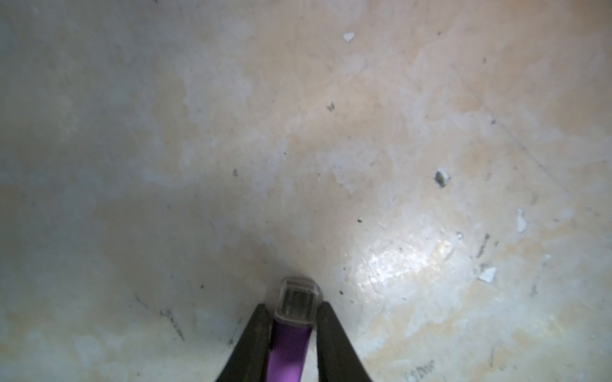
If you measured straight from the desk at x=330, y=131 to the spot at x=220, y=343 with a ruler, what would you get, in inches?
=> The distance is about 4 in.
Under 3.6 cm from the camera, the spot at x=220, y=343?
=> no
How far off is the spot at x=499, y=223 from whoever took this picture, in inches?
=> 3 in from the camera.
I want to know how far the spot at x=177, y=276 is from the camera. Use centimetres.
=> Estimated at 8 cm.
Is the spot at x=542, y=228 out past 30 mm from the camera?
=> yes
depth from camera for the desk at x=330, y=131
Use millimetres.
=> I'd estimate 73 mm.
